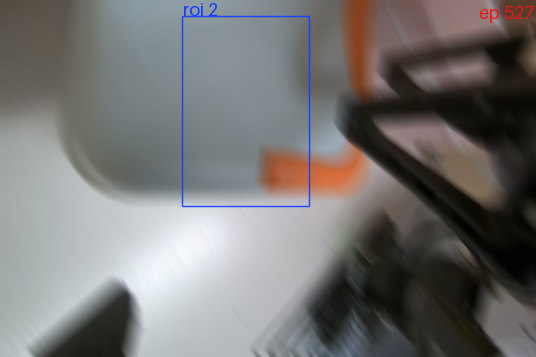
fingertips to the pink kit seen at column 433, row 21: 14 cm to the right, 7 cm up, 19 cm forward
